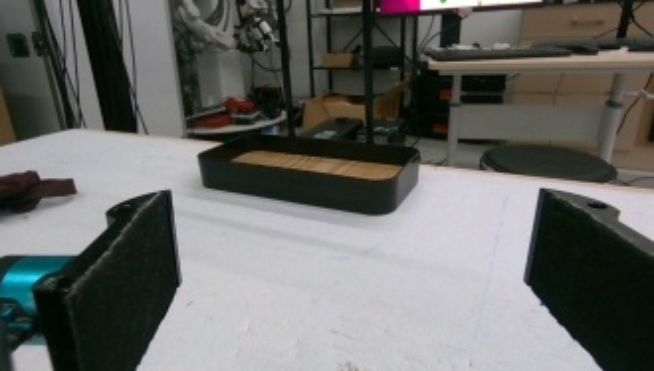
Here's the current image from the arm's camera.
How far is the point at <68, 235> from me, looking through this camera? A rough figure will do. Reply in plain English.
I'd say 0.32 m.

Would you say the point at <240, 326> is behind the point at <569, 155>, depth-wise, from the camera's view?
no

Pick the nearer of the point at <149, 147> and the point at <189, 248>. Reply in plain English.
That would be the point at <189, 248>.

Estimate the camera's range to the point at <375, 181>. A rough figure will do. Reply in plain English.
The point at <375, 181> sits about 0.33 m away.

